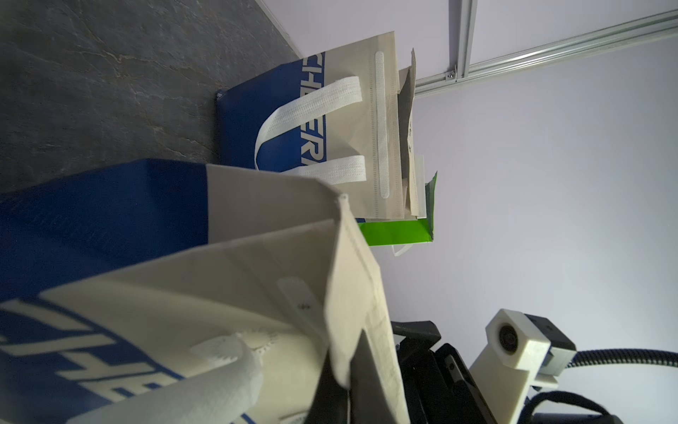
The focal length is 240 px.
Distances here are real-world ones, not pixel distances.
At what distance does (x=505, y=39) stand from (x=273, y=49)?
1.883ft

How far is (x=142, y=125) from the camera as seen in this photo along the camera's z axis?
259mm

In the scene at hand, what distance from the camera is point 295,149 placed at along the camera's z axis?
27.8cm

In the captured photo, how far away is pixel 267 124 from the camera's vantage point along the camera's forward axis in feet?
0.89

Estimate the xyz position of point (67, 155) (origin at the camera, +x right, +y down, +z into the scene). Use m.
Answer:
(-0.236, -0.043, 0.205)

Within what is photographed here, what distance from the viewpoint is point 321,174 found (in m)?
0.26

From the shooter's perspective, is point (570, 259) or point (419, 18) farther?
point (570, 259)

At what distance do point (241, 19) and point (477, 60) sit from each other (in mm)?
615

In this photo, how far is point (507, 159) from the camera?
0.66 meters

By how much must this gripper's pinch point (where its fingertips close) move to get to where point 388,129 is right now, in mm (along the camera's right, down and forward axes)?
(51, -131, 165)

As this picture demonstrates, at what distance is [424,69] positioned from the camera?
700mm

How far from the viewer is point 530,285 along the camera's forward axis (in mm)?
618

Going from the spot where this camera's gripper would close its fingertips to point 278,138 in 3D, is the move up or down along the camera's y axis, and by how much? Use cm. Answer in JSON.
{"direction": "up", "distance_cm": 12.9}

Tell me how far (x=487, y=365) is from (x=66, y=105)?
40.0 centimetres

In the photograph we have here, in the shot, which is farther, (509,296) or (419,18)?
(509,296)

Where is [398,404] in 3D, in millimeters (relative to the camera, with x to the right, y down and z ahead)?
(15, 49, 63)

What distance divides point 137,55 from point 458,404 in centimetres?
43.3

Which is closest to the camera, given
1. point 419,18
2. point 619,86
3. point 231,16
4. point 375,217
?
point 375,217

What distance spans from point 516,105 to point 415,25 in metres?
0.35

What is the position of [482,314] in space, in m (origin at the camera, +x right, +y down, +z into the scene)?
(0.383, 0.268, 0.649)

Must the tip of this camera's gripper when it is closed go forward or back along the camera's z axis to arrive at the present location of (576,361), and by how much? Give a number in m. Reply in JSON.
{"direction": "forward", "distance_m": 0.053}

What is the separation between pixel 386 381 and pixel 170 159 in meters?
0.32

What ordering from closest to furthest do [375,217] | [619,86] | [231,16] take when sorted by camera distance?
1. [375,217]
2. [231,16]
3. [619,86]

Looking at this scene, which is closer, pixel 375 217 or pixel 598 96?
pixel 375 217

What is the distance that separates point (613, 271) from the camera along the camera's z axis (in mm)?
562

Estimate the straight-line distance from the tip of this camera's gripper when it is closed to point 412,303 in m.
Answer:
0.69

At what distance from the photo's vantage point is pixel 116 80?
241 millimetres
